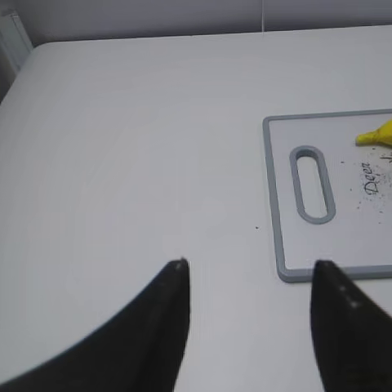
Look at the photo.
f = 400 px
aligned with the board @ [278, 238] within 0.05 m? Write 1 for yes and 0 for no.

0

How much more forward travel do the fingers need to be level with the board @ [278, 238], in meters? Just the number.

0.259

